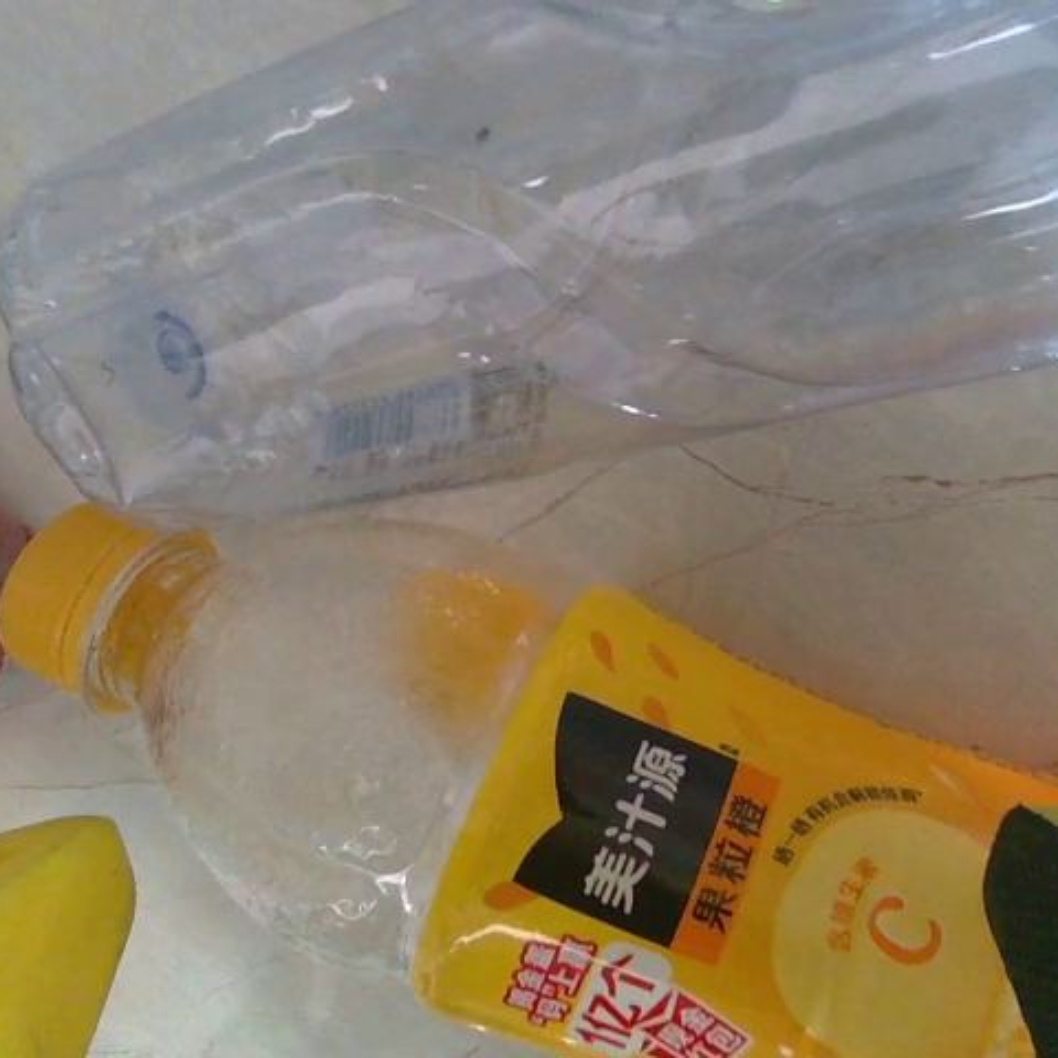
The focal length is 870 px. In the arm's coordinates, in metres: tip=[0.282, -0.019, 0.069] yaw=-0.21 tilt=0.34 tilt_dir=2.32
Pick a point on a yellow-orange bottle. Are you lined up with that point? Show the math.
Yellow-orange bottle: at (730, 860)
Spot straight below the gripper: (566, 842)
Error right in the picture ≈ 0.017 m
Error up in the picture ≈ -0.003 m
Picture right, in the arm's axes = (cos(yaw), sin(yaw)) = (cos(-0.21), sin(-0.21)) = (0.978, -0.208)
Picture up, in the arm's axes = (-sin(yaw), cos(yaw)) = (0.208, 0.978)
Move = error right × picture right + error up × picture up = 0.017 × (0.978, -0.208) + (-0.003) × (0.208, 0.978) = (0.016, -0.006) m
New position = tip + move = (0.282, -0.019) + (0.016, -0.006) = (0.298, -0.025) m
Distance to move = √(0.016² + (-0.006)²) = 0.017 m
Lined up (within 0.02 m)? 0.017 < 0.02, so yes
